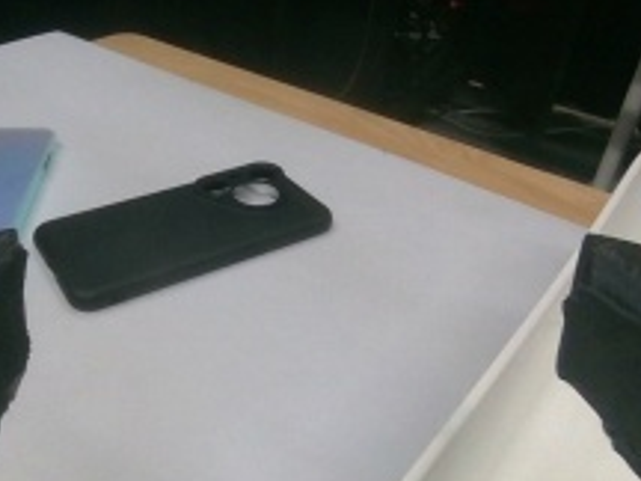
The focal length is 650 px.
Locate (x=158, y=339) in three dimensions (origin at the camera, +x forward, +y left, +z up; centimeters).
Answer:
(29.9, 7.7, -4.7)

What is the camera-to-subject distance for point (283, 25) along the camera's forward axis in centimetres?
161.4

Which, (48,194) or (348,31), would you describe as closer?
(48,194)

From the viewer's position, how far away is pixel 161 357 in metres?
0.290

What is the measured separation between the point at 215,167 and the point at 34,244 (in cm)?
14.0

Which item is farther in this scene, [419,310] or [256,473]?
[419,310]

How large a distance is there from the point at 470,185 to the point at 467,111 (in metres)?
1.747

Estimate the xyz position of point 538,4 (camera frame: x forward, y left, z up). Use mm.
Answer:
(1735, -551, 606)

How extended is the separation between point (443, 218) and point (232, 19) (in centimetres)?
144.8

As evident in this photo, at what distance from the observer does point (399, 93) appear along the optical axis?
186.6 cm

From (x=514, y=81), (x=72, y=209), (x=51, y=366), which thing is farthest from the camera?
(x=514, y=81)

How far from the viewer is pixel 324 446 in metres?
0.262

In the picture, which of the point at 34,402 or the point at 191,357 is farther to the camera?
the point at 191,357

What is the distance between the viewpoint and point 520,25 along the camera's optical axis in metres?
1.830

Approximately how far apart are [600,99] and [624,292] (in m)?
2.205

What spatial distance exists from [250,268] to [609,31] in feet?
6.543

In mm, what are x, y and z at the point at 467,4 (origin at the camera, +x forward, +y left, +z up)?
(2021, -436, 715)

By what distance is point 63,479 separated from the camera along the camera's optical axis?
233 millimetres

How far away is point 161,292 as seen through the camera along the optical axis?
1.075 ft

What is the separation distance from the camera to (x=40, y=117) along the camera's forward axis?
0.478 metres

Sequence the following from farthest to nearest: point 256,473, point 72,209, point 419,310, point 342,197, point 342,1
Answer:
point 342,1 → point 342,197 → point 72,209 → point 419,310 → point 256,473

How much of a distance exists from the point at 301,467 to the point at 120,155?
0.898ft

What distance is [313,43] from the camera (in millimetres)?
1622
